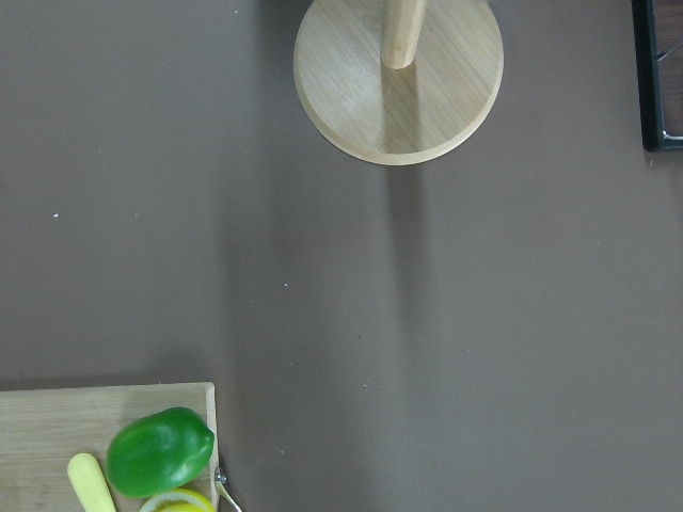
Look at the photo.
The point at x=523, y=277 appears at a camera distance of 35.2 cm.
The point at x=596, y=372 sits 34.6 cm from the camera.
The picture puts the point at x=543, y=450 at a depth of 34.6 cm.
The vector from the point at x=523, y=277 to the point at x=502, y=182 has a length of 7.0 cm.
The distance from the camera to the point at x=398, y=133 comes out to 35.1 cm.
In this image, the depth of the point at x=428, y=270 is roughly 35.6 cm.
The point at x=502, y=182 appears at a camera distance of 35.6 cm.
